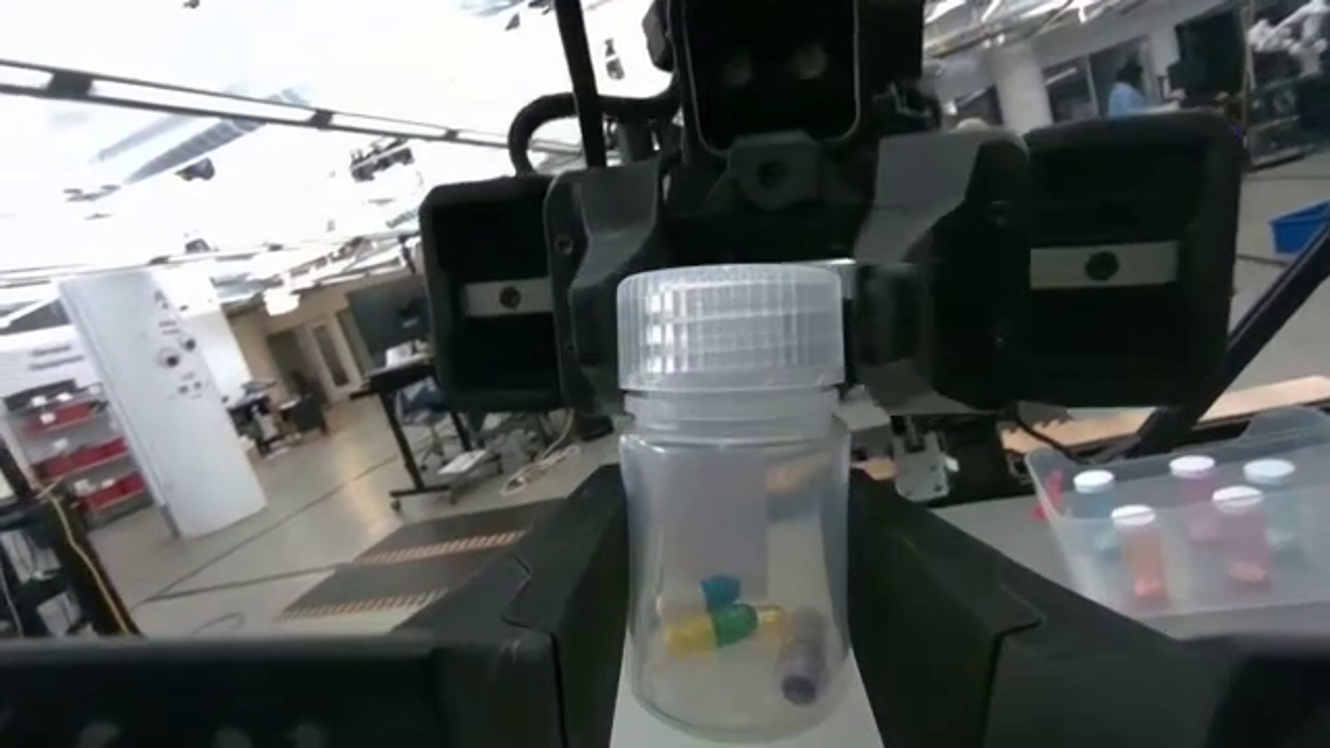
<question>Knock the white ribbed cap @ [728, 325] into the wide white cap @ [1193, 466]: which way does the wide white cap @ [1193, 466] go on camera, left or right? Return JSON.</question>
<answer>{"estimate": "right"}</answer>
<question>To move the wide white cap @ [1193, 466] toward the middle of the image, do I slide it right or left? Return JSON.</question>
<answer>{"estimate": "left"}</answer>
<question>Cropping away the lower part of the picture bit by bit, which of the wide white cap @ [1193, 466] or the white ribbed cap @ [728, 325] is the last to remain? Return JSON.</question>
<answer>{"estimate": "the white ribbed cap"}</answer>
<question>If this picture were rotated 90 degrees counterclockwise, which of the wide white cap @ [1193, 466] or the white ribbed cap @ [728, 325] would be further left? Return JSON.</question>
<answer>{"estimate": "the white ribbed cap"}</answer>
